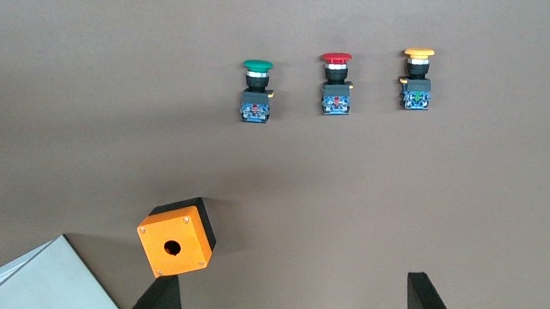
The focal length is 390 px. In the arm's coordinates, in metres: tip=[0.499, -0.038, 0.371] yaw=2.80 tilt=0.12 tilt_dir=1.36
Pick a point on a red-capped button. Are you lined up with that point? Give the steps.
Red-capped button: at (333, 58)
Where the gripper would land: (304, 120)
Offset right in the image ≈ 0.038 m
Offset up in the image ≈ 0.084 m
Image right, in the arm's axes = (cos(yaw), sin(yaw)) = (cos(2.80), sin(2.80)) = (-0.942, 0.335)
Image up, in the arm's axes = (-sin(yaw), cos(yaw)) = (-0.335, -0.942)
Move = offset right × image right + offset up × image up = 0.038 × (-0.942, 0.335) + 0.084 × (-0.335, -0.942) = (-0.064, -0.066) m
New position = tip + move = (0.499, -0.038) + (-0.064, -0.066) = (0.435, -0.104) m
Length of the move = √((-0.064)² + (-0.066)²) = 0.092 m
Lined up (within 0.02 m)? 0.092 ≥ 0.02, so no
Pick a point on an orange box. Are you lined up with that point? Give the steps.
Orange box: at (175, 233)
Where the gripper would land: (304, 120)
Offset right in the image ≈ -0.168 m
Offset up in the image ≈ -0.135 m
Image right, in the arm's axes = (cos(yaw), sin(yaw)) = (cos(2.80), sin(2.80)) = (-0.942, 0.335)
Image up, in the arm's axes = (-sin(yaw), cos(yaw)) = (-0.335, -0.942)
Move = offset right × image right + offset up × image up = -0.168 × (-0.942, 0.335) + (-0.135) × (-0.335, -0.942) = (0.203, 0.071) m
New position = tip + move = (0.499, -0.038) + (0.203, 0.071) = (0.702, 0.033) m
Length of the move = √(0.203² + 0.071²) = 0.215 m
Lined up (within 0.02 m)? 0.215 ≥ 0.02, so no
